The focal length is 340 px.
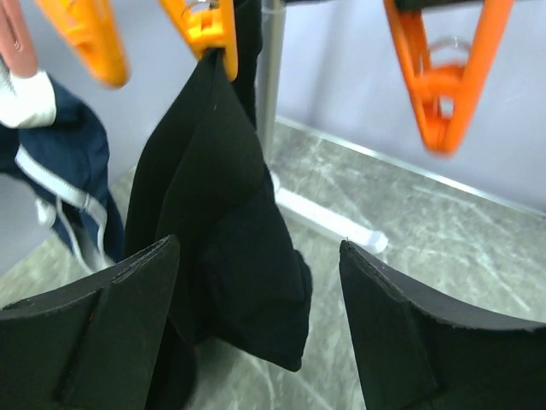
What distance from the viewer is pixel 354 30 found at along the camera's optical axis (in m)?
0.523

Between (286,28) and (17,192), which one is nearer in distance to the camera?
(17,192)

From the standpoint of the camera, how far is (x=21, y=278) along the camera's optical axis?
36.2cm

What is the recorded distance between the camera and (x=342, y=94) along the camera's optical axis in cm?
59.7

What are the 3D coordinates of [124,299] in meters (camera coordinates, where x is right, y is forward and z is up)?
(-0.042, 0.095, -0.026)

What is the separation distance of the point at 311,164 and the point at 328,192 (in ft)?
0.218

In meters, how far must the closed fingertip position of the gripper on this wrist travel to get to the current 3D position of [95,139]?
0.129

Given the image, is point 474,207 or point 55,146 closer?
point 55,146

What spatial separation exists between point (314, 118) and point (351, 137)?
0.080 metres

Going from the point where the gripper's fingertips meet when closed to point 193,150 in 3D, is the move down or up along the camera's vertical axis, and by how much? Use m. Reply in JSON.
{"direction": "up", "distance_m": 0.041}

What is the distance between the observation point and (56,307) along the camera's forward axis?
0.072 metres

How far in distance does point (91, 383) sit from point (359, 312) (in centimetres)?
8.3

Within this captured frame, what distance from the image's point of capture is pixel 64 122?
19.0 centimetres

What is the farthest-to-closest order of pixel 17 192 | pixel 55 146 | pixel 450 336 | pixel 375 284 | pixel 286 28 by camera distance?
pixel 286 28 > pixel 17 192 > pixel 55 146 > pixel 375 284 > pixel 450 336

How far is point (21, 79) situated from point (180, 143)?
10.4 cm

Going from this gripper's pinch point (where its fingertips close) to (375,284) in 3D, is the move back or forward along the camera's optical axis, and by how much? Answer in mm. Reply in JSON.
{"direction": "back", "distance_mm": 51}

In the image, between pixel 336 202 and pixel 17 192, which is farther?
pixel 336 202

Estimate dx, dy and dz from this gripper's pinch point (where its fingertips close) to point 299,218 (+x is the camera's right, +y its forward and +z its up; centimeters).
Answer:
(4.4, 30.6, 0.3)

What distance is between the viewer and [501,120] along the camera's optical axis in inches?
20.36

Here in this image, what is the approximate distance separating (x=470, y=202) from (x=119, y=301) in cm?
57.4

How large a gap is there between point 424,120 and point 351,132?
0.550 meters

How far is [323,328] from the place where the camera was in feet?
1.198

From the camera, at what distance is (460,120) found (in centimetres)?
10.1

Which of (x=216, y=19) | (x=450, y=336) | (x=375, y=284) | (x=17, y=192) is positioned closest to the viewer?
(x=450, y=336)

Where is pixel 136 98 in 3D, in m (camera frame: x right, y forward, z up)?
(-0.185, 0.453, 0.148)

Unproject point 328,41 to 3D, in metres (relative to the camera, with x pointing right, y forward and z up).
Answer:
(0.094, 0.550, 0.274)

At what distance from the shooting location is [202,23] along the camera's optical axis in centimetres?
12.6
